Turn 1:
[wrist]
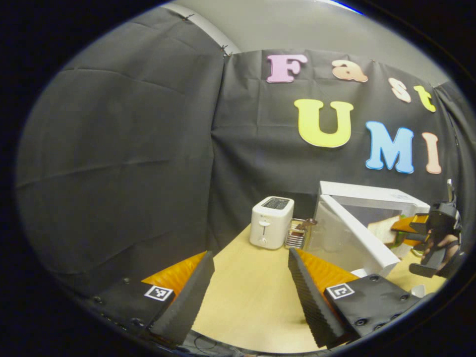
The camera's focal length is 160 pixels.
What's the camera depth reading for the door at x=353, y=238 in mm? 193
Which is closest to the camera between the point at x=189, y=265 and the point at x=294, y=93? point at x=189, y=265
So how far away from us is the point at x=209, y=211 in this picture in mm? 1028
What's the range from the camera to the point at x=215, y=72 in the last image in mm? 864
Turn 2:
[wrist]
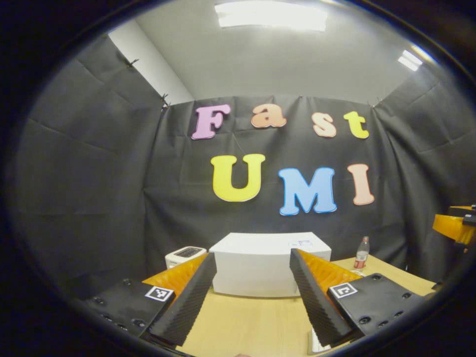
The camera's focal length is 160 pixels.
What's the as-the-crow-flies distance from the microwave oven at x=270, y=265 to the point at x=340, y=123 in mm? 1197
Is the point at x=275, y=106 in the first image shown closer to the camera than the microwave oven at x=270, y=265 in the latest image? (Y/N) N.
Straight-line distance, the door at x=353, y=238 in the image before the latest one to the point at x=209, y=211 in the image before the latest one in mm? 929
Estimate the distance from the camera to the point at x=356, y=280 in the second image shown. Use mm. 54
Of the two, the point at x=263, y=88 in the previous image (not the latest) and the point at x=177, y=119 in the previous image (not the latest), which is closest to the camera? point at x=177, y=119 in the previous image (not the latest)
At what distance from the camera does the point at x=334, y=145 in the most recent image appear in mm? 954
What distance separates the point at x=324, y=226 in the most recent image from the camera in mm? 842
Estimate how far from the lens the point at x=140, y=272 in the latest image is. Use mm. 747
